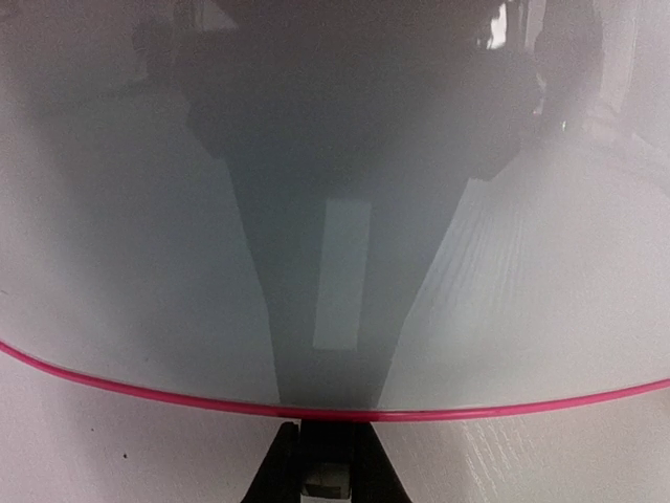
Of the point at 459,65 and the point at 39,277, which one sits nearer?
the point at 459,65

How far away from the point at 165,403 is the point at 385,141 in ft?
0.331

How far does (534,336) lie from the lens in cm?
8.6

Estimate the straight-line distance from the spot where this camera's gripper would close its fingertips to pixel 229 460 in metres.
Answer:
0.035

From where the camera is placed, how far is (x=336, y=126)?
0.072 metres

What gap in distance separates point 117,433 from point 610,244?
0.162 metres

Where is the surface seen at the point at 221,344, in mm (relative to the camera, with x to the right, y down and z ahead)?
(-28, 24, 90)

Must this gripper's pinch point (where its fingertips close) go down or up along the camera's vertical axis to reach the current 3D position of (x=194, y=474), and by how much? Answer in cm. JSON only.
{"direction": "down", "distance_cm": 1.9}

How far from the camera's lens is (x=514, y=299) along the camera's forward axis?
0.273ft

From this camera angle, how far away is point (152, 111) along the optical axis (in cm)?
7.2

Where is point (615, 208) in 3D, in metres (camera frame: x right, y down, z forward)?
(0.078, -0.012, 0.076)

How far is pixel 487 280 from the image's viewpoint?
3.24 inches

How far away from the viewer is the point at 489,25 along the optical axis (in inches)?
2.46

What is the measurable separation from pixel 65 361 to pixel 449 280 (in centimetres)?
12.6

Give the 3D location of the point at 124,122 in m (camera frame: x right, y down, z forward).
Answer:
(-0.048, -0.031, 0.073)

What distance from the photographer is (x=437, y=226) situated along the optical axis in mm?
79

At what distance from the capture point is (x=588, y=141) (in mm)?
71

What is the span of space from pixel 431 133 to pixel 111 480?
0.142 metres

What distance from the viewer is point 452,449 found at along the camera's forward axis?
0.095 metres

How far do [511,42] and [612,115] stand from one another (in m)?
0.035

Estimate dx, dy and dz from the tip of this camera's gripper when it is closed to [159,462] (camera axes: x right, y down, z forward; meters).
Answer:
(-0.056, 0.017, 0.001)

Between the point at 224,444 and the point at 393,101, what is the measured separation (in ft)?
0.348

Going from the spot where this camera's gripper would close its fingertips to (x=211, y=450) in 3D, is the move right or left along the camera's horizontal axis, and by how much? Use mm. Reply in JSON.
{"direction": "left", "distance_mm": 38}
